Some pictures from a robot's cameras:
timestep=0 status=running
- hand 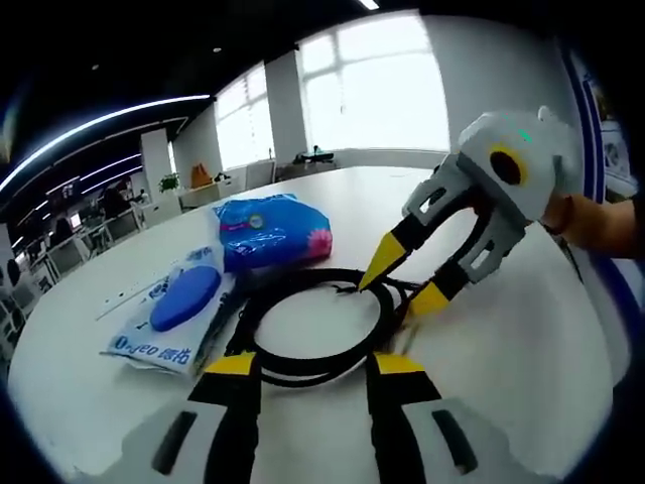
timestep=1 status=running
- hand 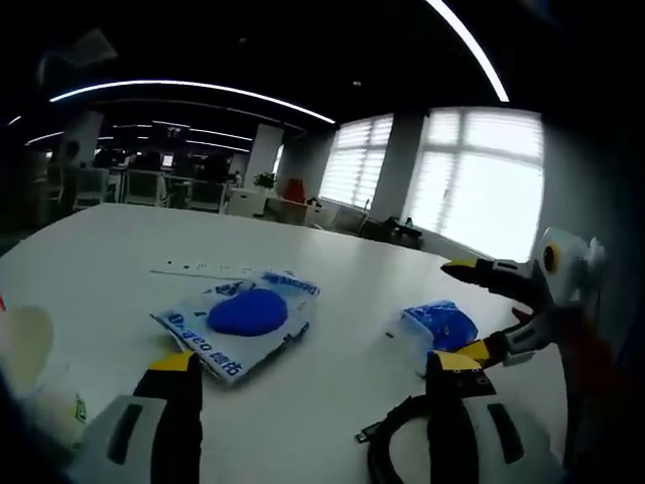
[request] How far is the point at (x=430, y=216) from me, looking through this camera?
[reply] 232.9 centimetres.
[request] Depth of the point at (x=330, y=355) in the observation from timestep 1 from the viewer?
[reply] 22.7 centimetres.
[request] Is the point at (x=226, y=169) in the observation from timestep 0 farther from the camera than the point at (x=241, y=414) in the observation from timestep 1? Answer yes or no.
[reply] Yes.
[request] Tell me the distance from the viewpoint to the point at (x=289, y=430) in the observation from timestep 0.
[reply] 9.1 centimetres.
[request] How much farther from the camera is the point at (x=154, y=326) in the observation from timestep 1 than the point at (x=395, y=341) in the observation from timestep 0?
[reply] 3.1 centimetres.
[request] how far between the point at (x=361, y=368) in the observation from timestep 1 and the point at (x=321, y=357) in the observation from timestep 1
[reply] 4.8 centimetres.
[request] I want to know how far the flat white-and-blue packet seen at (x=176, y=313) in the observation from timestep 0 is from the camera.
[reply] 16.7 centimetres.
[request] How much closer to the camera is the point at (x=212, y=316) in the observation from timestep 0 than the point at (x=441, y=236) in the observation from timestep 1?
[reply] 197.5 centimetres.
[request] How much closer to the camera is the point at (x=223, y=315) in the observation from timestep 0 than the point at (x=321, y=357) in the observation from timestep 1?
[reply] 4.3 centimetres.
